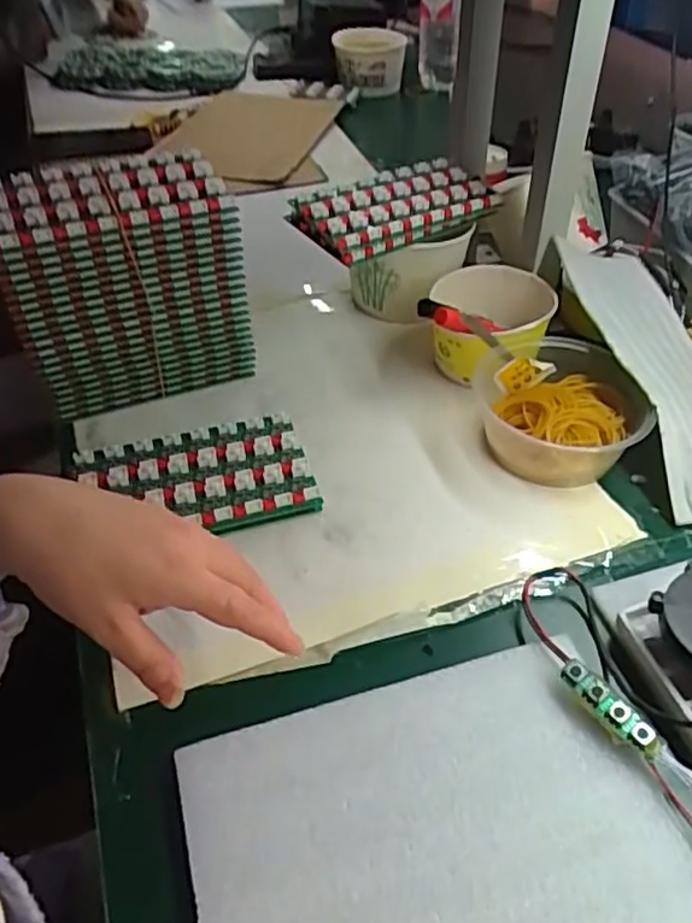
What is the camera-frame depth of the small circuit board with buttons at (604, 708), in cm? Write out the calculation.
Edge pixels: (562, 667), (659, 752)
Physical size parallel to the image plane: about 7.4 cm
Size in pixels = sqrt((659 - 562)^2 + (752 - 667)^2) = 129 px
Focal length: about 740 px
Depth = focal length * physical size / size in pixels = 740 * 7.4 / 129 = 42.4 cm
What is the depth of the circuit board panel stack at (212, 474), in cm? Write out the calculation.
Edge pixels: (76, 479), (297, 438)
Physical size parallel to the image plane: about 17.0 cm
Size in pixels = sqrt((297 - 76)^2 + (479 - 438)^2) = 225 px
Depth = focal length * physical size / size in pixels = 740 * 17.0 / 225 = 55.9 cm
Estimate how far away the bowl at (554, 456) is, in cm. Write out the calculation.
Edge pixels: (480, 413), (656, 413)
Physical size parallel to the image plane: about 14.2 cm
Size in pixels = 656 - 480 = 176 px
Depth = focal length * physical size / size in pixels = 740 * 14.2 / 176 = 59.7 cm
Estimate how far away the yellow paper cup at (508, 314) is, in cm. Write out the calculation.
Edge pixels: (428, 297), (558, 296)
Physical size parallel to the image plane: about 11.7 cm
Size in pixels = sqrt((558 - 428)^2 + (297 - 296)^2) = 130 px
Depth = focal length * physical size / size in pixels = 740 * 11.7 / 130 = 66.6 cm
